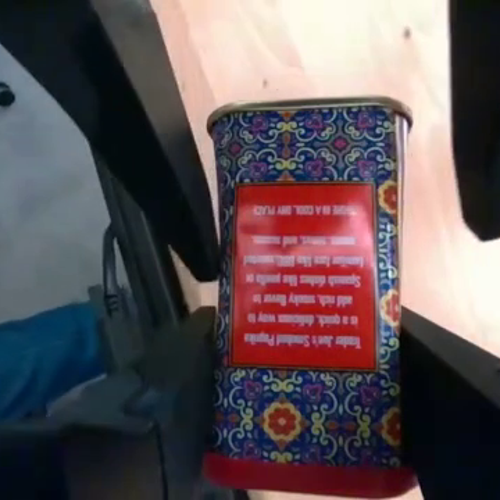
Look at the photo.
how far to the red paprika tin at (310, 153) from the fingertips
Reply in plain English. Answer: 42 mm, roughly.
